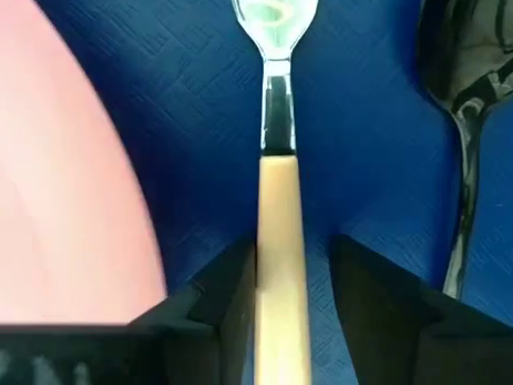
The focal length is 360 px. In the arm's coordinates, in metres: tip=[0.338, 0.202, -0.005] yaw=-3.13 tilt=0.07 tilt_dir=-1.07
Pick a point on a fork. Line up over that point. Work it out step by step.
Fork: pixel (279, 162)
Where the gripper would land: (296, 246)
Gap right in the image ≈ -0.006 m
Gap up in the image ≈ 0.028 m
Image right, in the arm's axes = (cos(yaw), sin(yaw)) = (cos(-3.13), sin(-3.13)) = (-1.000, -0.012)
Image up, in the arm's axes = (-sin(yaw), cos(yaw)) = (0.012, -1.000)
Move = gap right · image right + gap up · image up = -0.006 · (-1.000, -0.012) + 0.028 · (0.012, -1.000) = (0.006, -0.028) m
New position = tip + move = (0.338, 0.202) + (0.006, -0.028) = (0.344, 0.174) m
Distance to move = √(0.006² + (-0.028)²) = 0.029 m
Lined up before moving (within 0.02 m)? 0.029 ≥ 0.02, so no
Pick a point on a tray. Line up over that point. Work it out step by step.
Tray: pixel (373, 152)
Where the gripper would land: (296, 246)
Gap right in the image ≈ 0.020 m
Gap up in the image ≈ 0.029 m
Image right, in the arm's axes = (cos(yaw), sin(yaw)) = (cos(-3.13), sin(-3.13)) = (-1.000, -0.012)
Image up, in the arm's axes = (-sin(yaw), cos(yaw)) = (0.012, -1.000)
Move = gap right · image right + gap up · image up = 0.020 · (-1.000, -0.012) + 0.029 · (0.012, -1.000) = (-0.020, -0.029) m
New position = tip + move = (0.338, 0.202) + (-0.020, -0.029) = (0.318, 0.173) m
Distance to move = √((-0.020)² + (-0.029)²) = 0.035 m
Lined up before moving (within 0.02 m)? 0.035 ≥ 0.02, so no
